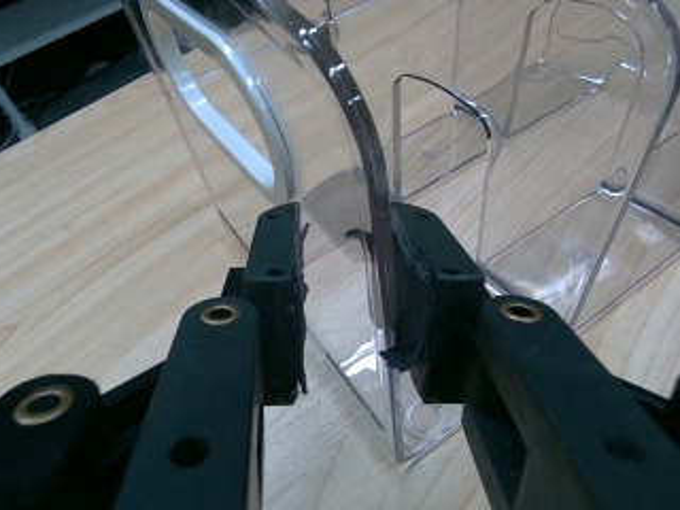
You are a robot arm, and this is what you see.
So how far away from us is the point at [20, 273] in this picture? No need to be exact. Approximately 0.25 m.
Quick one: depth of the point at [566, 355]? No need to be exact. 0.07 m.
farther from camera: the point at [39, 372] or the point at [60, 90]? The point at [60, 90] is further away.
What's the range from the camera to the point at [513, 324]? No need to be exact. About 0.07 m from the camera.
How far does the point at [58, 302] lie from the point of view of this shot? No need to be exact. Estimated at 0.23 m.
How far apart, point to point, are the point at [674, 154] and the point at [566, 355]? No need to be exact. Close to 0.23 m.
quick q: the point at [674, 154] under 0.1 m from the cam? no
